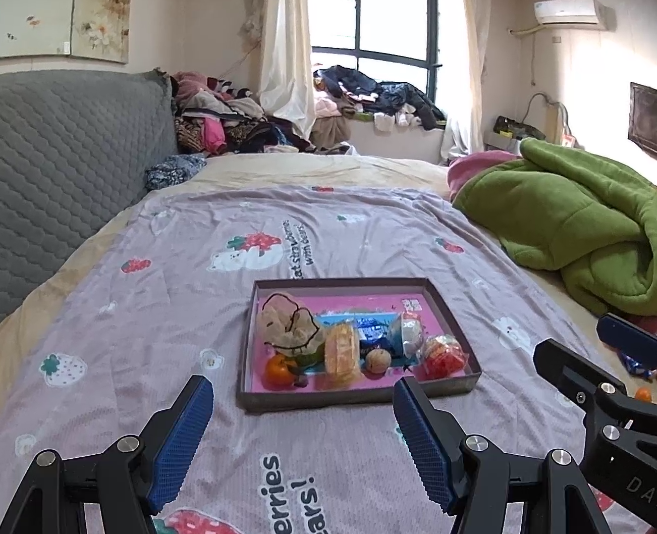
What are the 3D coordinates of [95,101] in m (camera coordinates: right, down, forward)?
(-0.810, -0.632, 0.769)

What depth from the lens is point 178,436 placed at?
0.246 ft

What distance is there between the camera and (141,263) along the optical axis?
0.568 metres

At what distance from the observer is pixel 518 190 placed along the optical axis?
2.333ft

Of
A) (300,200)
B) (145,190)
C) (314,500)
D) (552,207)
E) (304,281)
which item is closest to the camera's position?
(314,500)

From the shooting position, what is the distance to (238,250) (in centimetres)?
63.2

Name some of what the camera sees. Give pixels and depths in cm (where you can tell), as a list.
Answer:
- bread packet (342, 354): 34.8 cm
- grey quilted headboard (8, 180)
- shallow brown tray (247, 352): 37.6 cm
- walnut (379, 360): 37.1 cm
- beige crinkled bag (288, 324): 38.6 cm
- red wrapped snack (445, 357): 34.7 cm

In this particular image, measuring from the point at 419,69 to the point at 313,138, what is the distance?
1.737 metres

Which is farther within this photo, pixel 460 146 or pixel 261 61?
pixel 460 146

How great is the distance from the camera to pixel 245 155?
5.288 feet

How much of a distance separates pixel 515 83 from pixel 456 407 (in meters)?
3.522

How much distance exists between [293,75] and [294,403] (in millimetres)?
2500

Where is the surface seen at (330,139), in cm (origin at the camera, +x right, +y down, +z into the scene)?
(3.4, -113.6, 260.4)

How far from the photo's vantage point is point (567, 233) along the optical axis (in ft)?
1.883

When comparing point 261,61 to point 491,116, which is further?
point 491,116

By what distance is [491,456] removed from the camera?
6.6cm

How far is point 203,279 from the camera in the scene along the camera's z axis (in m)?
0.534

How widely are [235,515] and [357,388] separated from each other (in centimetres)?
18.8
